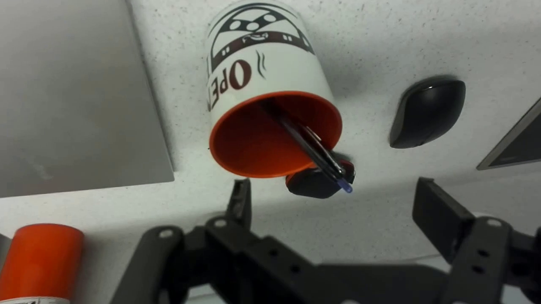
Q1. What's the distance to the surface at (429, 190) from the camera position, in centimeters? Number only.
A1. 14.6

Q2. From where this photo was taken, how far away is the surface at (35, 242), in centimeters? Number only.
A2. 40.3

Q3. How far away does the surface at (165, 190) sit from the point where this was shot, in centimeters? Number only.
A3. 39.8

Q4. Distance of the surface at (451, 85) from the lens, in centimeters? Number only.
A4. 29.1

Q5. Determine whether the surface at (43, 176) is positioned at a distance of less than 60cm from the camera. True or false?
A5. true

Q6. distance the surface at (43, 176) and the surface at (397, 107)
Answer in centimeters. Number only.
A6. 37.0

